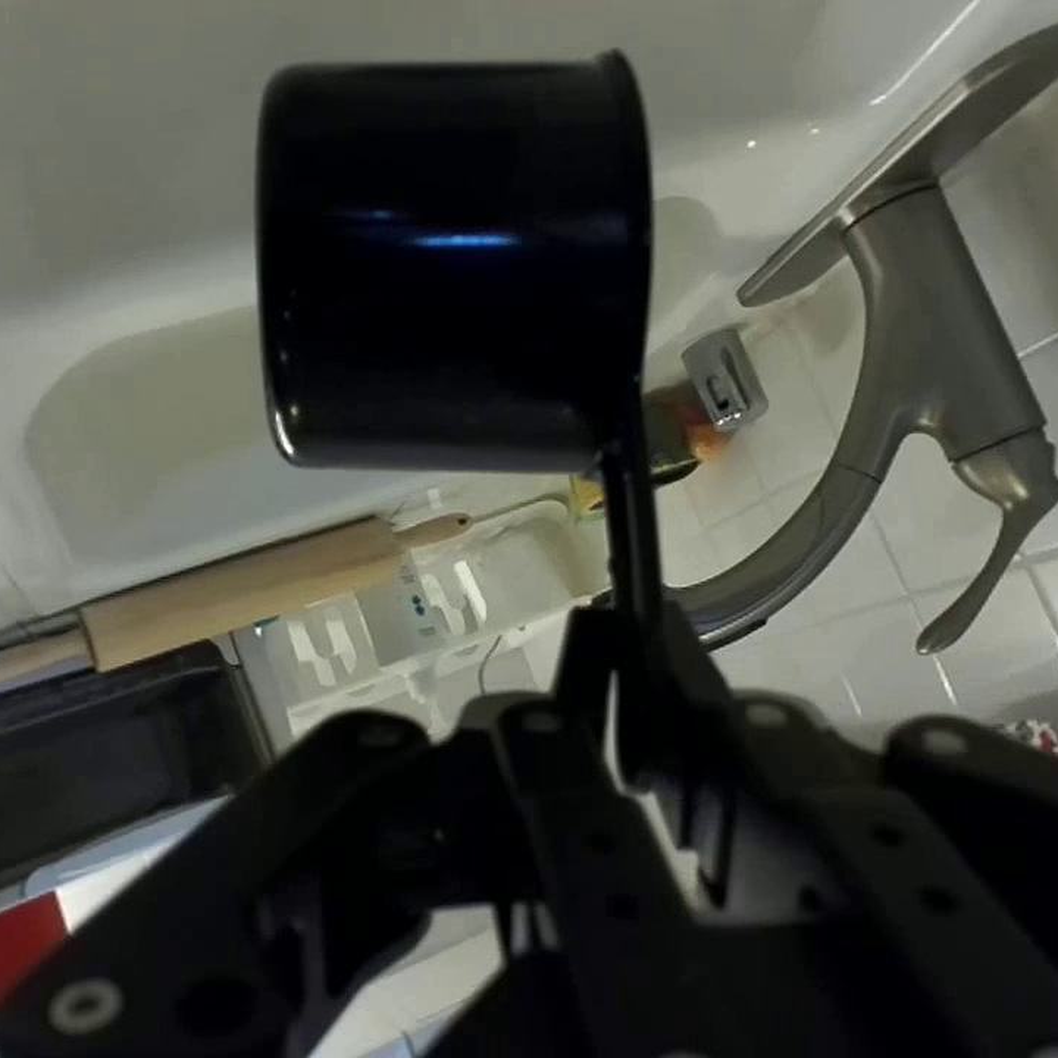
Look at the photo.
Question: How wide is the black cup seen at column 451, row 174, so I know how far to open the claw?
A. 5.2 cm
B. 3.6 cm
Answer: A.

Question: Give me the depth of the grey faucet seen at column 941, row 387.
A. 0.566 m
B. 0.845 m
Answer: A.

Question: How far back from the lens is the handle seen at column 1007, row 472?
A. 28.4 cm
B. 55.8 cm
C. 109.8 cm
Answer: B.

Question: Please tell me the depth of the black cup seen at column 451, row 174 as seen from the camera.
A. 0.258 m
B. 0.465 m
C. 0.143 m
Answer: C.

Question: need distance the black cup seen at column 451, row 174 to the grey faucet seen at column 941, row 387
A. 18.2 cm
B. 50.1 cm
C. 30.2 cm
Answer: B.

